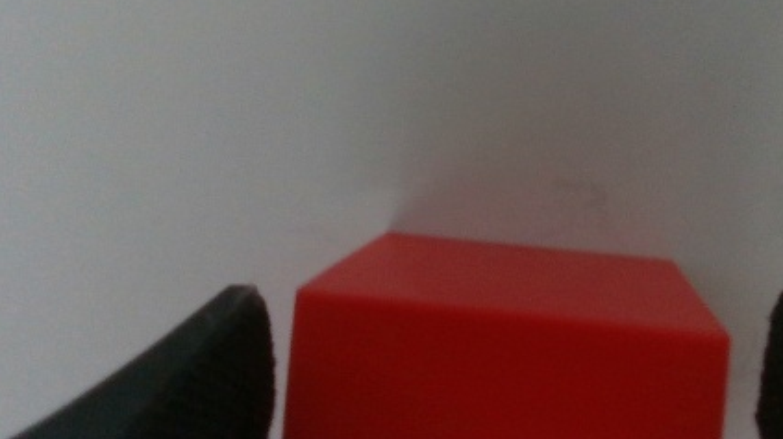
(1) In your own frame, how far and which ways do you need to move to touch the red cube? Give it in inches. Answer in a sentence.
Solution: The fingertips need to go 0.2 inches left, 0.5 inches up and 0.6 inches back.
